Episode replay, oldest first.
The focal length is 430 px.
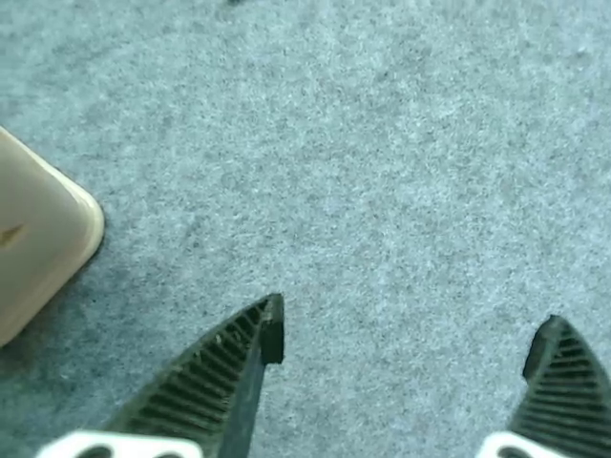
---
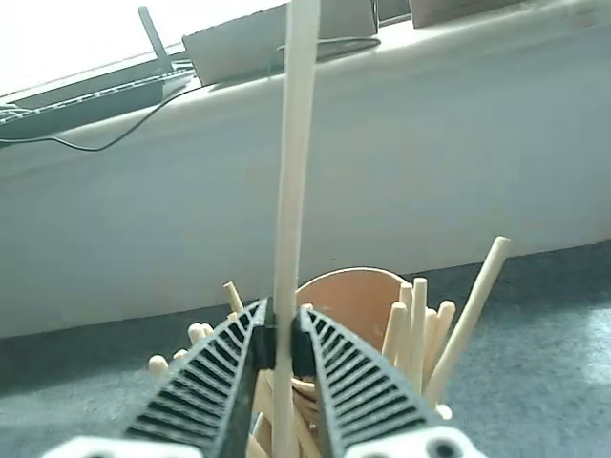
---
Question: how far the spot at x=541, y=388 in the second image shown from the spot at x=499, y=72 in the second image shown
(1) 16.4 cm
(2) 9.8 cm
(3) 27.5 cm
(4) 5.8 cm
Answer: (3)

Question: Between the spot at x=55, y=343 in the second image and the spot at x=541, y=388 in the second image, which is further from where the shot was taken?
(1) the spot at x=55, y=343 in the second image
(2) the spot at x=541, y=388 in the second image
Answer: (1)

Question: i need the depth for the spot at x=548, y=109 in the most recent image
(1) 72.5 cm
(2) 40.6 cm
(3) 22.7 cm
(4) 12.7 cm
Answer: (2)

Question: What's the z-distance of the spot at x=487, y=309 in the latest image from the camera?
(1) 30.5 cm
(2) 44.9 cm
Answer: (2)

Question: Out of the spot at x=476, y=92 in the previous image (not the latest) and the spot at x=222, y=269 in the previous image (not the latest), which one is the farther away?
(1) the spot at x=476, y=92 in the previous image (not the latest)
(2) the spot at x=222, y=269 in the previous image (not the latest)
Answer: (1)

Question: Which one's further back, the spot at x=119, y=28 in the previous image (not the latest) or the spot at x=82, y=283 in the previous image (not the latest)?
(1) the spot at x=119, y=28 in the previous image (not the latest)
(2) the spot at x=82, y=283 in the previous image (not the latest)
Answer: (1)

